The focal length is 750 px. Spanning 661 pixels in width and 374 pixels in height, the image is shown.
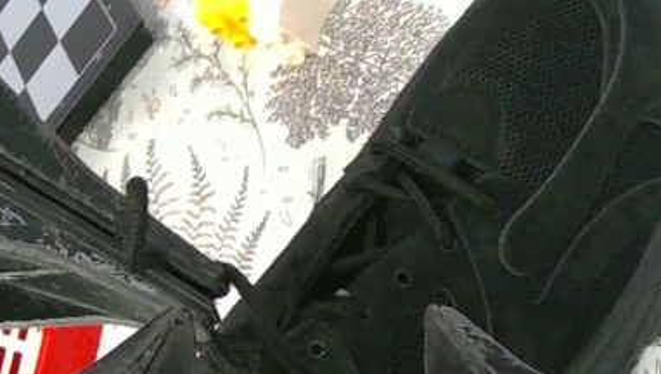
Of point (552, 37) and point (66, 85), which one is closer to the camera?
point (552, 37)

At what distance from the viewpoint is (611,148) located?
0.209 meters

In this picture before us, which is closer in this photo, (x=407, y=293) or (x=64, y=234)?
(x=64, y=234)

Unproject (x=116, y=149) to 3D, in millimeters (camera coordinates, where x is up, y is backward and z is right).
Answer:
(20, -416, -119)

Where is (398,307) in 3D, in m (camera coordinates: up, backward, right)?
(-0.033, -0.202, 0.018)

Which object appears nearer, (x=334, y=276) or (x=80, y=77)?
(x=334, y=276)

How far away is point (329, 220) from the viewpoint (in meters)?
0.219

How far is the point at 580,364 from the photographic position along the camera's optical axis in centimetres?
21.7

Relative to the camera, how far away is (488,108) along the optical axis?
0.700 feet

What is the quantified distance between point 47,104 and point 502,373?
38.2cm

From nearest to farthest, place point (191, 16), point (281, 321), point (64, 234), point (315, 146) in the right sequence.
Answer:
1. point (64, 234)
2. point (281, 321)
3. point (315, 146)
4. point (191, 16)

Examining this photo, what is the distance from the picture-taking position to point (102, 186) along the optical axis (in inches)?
6.67

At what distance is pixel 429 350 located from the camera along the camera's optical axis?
144 millimetres

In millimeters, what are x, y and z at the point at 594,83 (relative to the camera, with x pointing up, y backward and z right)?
(28, -212, 73)

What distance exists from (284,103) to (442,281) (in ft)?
0.565

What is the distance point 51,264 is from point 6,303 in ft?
0.128

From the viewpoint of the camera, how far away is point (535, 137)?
0.684 ft

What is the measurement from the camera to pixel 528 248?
20.6cm

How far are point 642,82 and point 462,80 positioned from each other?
49mm

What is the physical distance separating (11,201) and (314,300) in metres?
0.083

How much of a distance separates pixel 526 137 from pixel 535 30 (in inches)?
1.30

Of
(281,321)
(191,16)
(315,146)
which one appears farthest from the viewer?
(191,16)

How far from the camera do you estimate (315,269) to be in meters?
0.209
